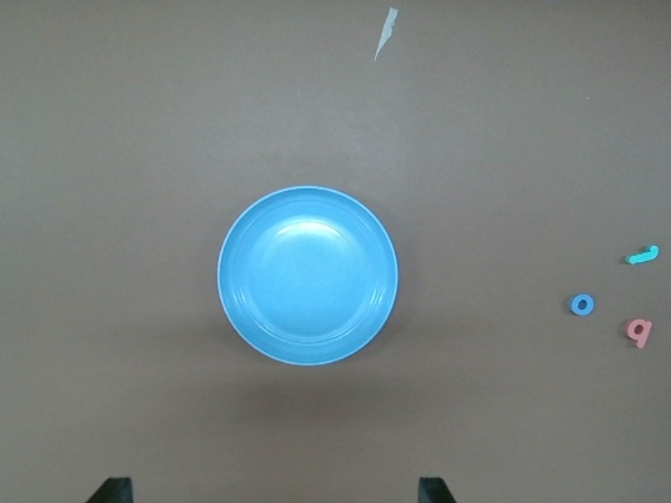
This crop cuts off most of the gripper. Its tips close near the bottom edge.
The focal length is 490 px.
Need to align with the blue plate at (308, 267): what's my horizontal and vertical correction?
(A) right: 1.0 centimeters, down: 7.0 centimeters (B) right: 1.0 centimeters, up: 7.0 centimeters
-> B
distance from camera to the blue plate?
(A) 54.6 centimeters (B) 154.0 centimeters (C) 91.7 centimeters (D) 32.5 centimeters
-> A
